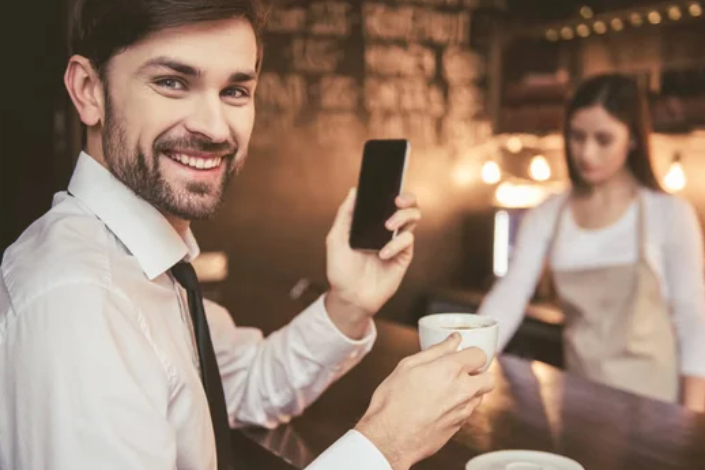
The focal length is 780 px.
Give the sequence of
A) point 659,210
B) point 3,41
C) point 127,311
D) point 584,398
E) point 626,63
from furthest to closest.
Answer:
point 626,63
point 3,41
point 659,210
point 584,398
point 127,311

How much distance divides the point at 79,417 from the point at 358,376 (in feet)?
3.61

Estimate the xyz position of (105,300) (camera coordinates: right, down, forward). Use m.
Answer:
(-0.31, 0.08, 0.97)

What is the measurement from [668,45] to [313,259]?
2.31 m

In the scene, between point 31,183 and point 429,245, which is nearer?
point 31,183

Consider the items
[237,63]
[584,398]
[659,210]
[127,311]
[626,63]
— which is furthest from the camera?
[626,63]

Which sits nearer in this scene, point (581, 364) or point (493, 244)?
point (581, 364)

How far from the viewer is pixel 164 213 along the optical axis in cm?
126

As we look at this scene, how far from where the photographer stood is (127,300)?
1019mm

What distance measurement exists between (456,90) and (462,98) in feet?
0.22

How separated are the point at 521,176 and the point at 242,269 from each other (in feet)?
6.70

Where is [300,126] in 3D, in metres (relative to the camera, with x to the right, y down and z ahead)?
(-0.30, -0.62, 4.42)

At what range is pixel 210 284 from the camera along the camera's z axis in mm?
3574

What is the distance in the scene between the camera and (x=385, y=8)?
4659mm

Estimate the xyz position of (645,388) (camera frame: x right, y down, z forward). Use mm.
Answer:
(936, 491, 2492)

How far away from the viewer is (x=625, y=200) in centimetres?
258

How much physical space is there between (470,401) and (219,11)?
675 millimetres

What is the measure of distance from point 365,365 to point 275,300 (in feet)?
3.68

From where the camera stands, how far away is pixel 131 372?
3.14 feet

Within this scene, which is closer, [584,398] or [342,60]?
[584,398]

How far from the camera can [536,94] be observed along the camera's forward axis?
15.4 ft

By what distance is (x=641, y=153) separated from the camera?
8.44 feet

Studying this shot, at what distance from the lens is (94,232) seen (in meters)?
1.12
